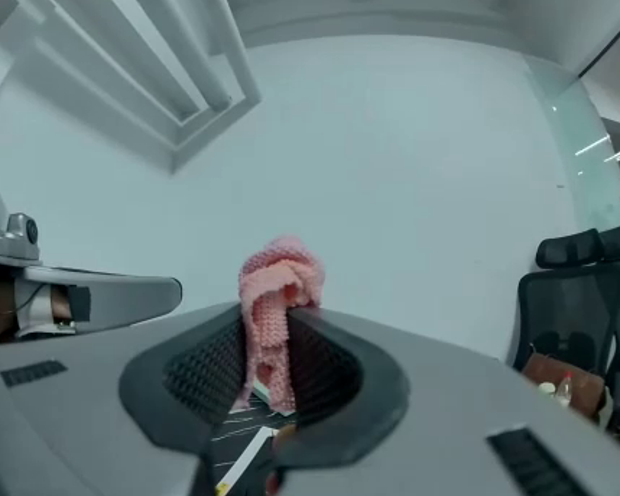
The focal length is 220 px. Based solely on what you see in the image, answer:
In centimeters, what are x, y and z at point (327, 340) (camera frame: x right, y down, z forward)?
(0.6, 3.3, 7.7)

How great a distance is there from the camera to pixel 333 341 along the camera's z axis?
7.5 centimetres

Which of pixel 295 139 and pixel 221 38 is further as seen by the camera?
pixel 295 139

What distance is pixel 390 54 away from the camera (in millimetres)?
1004

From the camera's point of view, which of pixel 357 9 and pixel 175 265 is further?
pixel 357 9

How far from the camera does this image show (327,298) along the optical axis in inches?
38.39

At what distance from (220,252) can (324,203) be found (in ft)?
1.813

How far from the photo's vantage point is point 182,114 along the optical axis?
1.041 metres

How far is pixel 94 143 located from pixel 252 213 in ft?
2.513

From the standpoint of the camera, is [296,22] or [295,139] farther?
[296,22]

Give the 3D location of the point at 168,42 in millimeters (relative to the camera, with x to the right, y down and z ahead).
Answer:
(-590, -860, 544)

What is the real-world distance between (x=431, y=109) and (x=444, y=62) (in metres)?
0.442

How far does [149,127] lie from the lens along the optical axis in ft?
2.715

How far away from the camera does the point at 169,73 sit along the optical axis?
2.423 ft

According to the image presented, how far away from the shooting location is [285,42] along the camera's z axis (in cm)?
105.2

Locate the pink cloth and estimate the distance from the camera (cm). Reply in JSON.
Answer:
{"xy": [279, 292], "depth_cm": 9.8}

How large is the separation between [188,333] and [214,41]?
196.2 centimetres

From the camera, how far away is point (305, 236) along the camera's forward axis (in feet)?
3.245
